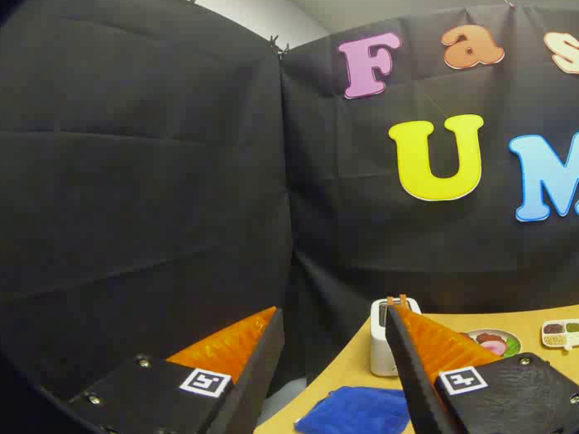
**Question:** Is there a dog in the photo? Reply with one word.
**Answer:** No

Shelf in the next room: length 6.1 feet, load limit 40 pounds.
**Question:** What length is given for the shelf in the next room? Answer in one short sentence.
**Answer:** The shelf's length is given as 6.1 feet.

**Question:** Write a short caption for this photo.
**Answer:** Gripper facing a table and black curtain

**Question:** Is the surface at 142,133 at a shallower depth than the point at 498,342?
**Answer:** no

**Question:** Measure how far the point at 498,342 and the surface at 436,291 are from each other.
**Answer:** As the crow flies, the point at 498,342 to the surface at 436,291 is 36.4 centimeters.

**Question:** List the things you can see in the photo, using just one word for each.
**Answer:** Letters, curtain, gripper, table, cloth, toaster, food

